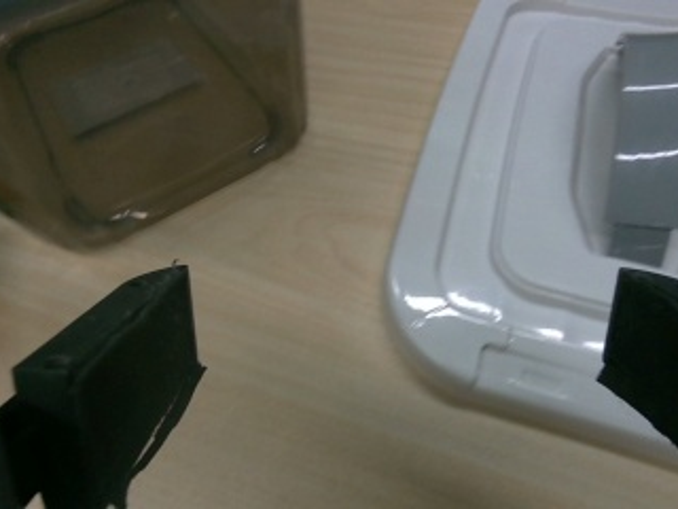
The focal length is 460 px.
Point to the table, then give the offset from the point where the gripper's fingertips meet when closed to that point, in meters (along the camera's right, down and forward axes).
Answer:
(323,319), offset (-0.019, 0.017, 0.055)

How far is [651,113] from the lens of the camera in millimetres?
154

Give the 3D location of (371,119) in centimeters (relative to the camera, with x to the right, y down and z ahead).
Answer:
(1.6, -6.4, 21.9)

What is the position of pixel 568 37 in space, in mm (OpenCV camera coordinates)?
(116, -110, 227)

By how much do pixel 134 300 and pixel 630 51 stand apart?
18.6 cm

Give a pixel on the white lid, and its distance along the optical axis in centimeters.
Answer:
(587, 213), 16.7 centimeters

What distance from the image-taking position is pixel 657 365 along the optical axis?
7.6 cm

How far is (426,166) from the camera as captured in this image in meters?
0.186

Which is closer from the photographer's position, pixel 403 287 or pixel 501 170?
pixel 403 287

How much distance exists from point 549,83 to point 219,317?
178mm

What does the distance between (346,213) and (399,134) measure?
4.9 cm

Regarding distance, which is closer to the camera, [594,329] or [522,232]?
[594,329]

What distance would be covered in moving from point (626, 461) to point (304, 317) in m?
0.111

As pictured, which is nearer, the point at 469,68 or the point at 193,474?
the point at 193,474

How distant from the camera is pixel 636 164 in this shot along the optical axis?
0.504 feet

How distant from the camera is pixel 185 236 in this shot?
0.193 metres

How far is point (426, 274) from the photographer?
0.517 feet

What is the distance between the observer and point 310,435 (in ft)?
0.480

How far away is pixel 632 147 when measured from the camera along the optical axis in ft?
0.505
